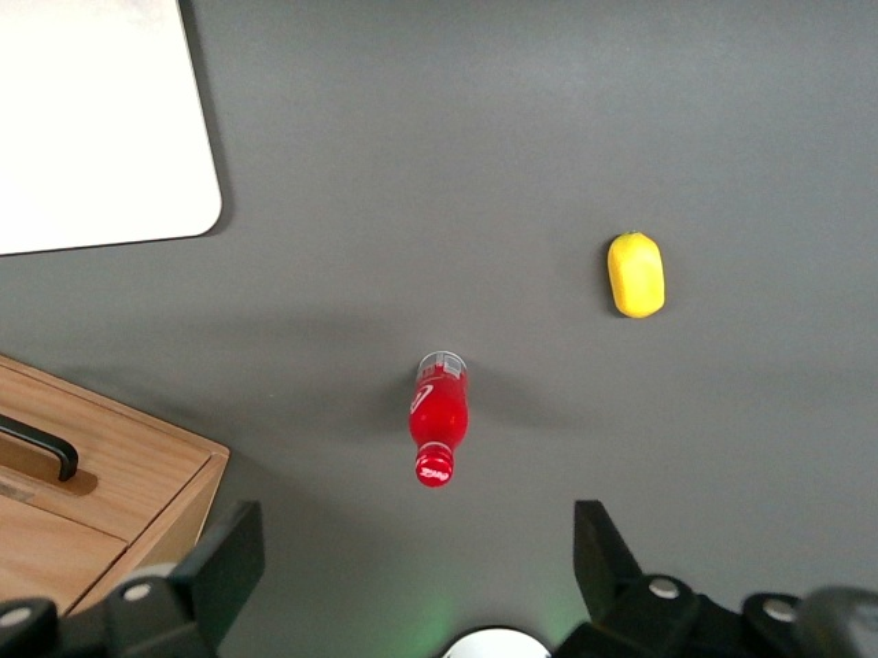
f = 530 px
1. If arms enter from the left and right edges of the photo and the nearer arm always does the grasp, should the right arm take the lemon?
Yes
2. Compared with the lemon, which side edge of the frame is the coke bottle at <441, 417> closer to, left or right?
Left
